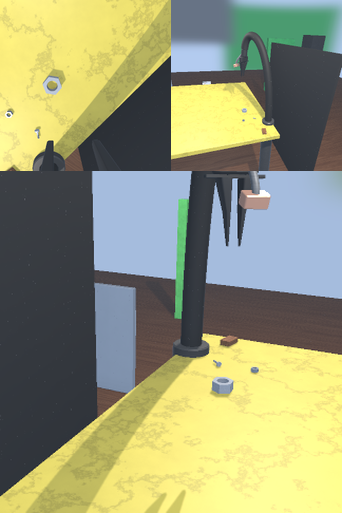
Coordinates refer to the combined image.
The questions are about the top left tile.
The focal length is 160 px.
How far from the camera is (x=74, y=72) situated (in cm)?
37.3

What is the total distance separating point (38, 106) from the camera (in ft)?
1.23

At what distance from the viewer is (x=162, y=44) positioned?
15.69 inches

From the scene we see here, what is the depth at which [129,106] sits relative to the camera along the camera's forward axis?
39.15 inches

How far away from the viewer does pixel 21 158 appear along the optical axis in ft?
1.31

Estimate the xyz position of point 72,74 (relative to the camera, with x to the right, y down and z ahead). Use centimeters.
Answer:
(-3.3, -2.5, 37.3)

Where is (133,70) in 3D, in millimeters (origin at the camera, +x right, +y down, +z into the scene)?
(107, -33, 400)

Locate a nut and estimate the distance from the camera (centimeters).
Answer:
[51,90], 35.7 centimeters

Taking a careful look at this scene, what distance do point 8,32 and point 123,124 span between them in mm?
777

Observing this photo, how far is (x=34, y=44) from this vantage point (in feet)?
1.12

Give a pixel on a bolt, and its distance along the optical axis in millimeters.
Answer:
[37,132], 378 millimeters

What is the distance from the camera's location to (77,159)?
1.40 metres

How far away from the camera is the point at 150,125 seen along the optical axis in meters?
0.78
